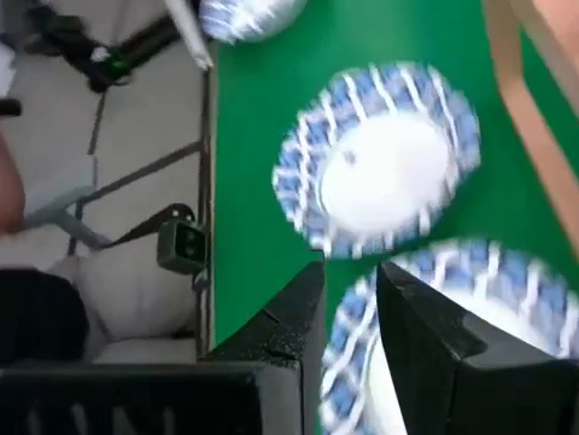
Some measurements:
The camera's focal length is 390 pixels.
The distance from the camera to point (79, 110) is 2886 millimetres.
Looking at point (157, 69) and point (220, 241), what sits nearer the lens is point (220, 241).
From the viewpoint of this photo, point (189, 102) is 2132 millimetres away.
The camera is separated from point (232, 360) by 59 millimetres.
